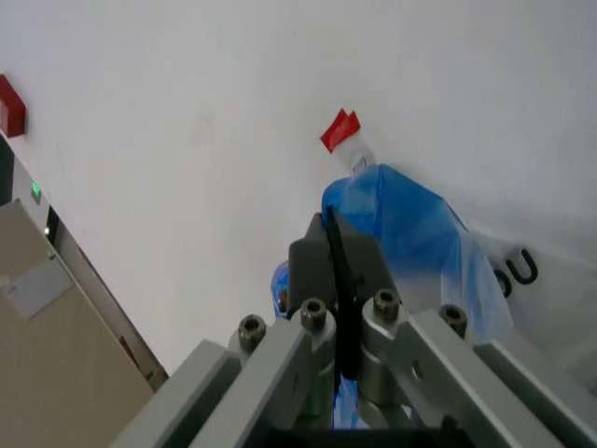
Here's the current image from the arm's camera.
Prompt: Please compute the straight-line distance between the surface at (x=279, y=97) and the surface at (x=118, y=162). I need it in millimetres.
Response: I'd say 427 millimetres.

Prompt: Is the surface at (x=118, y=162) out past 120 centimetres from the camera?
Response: Nope

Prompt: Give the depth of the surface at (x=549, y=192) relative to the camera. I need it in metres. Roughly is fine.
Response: It's roughly 0.35 metres from the lens.

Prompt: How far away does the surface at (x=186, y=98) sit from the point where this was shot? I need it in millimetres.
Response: It's roughly 539 millimetres from the lens.

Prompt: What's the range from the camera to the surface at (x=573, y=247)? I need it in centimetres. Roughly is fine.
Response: Its depth is about 35 centimetres.

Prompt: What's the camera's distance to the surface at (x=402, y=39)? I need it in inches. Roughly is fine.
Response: Roughly 14 inches.

